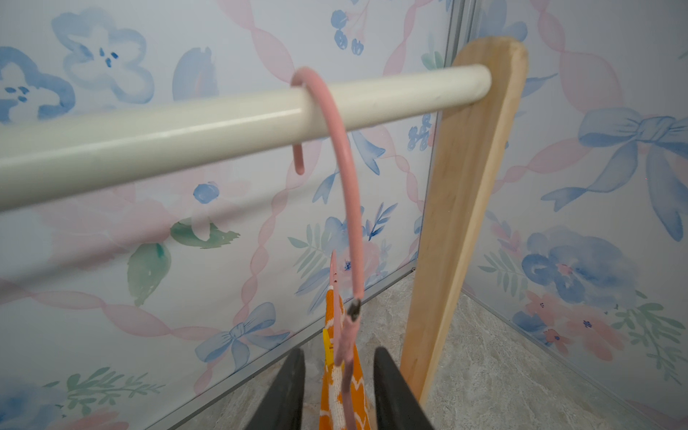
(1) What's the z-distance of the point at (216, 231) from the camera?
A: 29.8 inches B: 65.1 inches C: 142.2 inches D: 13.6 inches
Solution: D: 13.6 inches
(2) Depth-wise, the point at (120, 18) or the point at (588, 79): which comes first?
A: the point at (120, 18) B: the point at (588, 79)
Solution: A: the point at (120, 18)
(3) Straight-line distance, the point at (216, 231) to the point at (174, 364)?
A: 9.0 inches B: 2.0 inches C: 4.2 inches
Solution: A: 9.0 inches
